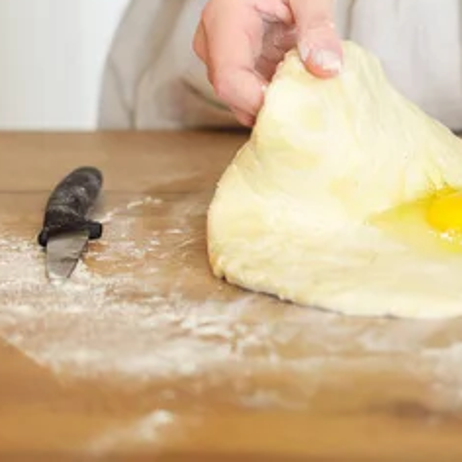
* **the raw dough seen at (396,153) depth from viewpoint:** 154.0 cm
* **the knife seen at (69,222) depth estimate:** 148.4 cm
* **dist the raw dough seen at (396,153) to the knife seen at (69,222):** 23.6 cm
